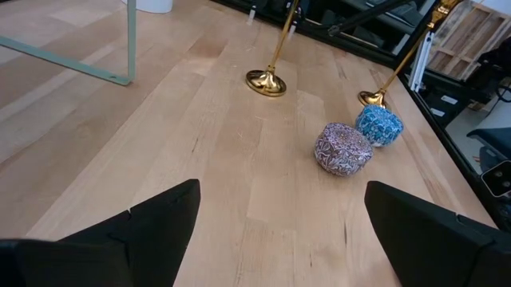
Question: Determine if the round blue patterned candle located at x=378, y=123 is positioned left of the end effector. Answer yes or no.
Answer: No

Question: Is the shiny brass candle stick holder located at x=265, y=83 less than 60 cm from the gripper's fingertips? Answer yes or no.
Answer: Yes

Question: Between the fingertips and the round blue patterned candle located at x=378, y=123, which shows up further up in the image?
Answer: The round blue patterned candle located at x=378, y=123

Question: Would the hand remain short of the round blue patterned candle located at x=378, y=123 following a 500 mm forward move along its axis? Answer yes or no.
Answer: No

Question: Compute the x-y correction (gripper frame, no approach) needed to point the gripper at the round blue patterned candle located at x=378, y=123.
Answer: 16.1 cm to the right, 4.0 cm down

